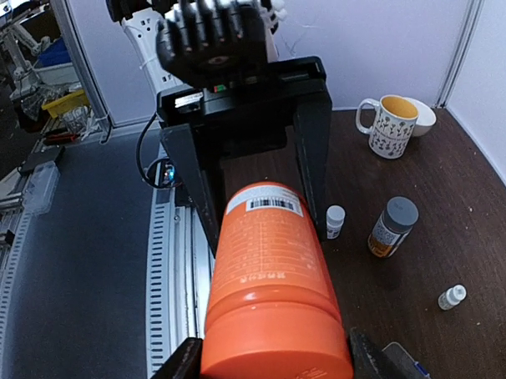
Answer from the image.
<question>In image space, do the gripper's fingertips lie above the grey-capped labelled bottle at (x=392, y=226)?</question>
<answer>No</answer>
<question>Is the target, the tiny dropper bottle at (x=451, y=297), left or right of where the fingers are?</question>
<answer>right</answer>
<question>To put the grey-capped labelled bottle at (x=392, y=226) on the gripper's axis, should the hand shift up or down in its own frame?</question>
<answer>down</answer>
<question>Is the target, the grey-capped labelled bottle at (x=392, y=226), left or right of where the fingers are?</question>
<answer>right</answer>
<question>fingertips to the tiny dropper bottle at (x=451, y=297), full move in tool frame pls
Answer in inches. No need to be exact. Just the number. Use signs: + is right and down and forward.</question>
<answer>11, 8, 8</answer>
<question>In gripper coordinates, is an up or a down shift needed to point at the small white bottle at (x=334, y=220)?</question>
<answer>down</answer>
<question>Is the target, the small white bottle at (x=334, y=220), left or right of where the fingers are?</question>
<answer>right</answer>
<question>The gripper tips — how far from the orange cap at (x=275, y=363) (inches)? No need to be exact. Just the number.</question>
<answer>1</answer>
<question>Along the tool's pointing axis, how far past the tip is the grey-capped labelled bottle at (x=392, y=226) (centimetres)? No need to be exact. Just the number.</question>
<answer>27</answer>
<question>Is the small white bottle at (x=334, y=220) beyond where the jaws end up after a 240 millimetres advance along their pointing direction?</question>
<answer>Yes</answer>
